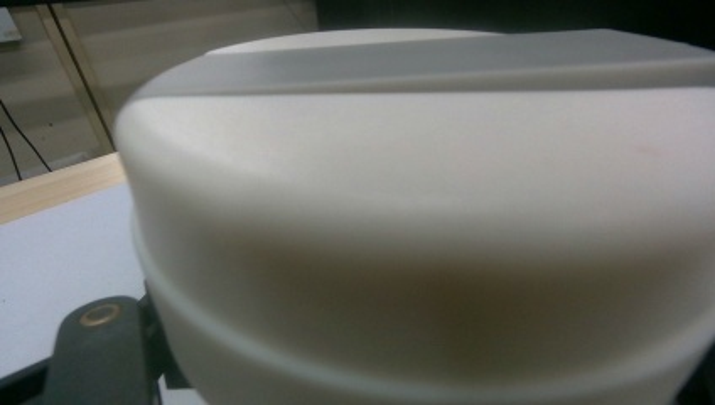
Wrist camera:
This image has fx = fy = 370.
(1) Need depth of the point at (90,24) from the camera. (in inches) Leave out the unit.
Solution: 41.2
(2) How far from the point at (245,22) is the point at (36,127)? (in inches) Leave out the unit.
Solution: 28.8
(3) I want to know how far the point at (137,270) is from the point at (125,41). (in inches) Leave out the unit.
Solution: 48.2
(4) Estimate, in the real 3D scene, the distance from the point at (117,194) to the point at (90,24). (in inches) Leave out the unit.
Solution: 44.2
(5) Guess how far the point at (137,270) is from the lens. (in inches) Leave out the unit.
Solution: 7.7
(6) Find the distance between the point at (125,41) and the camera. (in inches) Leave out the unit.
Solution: 44.1
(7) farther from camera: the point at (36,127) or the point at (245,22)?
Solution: point at (245,22)
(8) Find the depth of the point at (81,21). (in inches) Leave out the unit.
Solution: 40.7
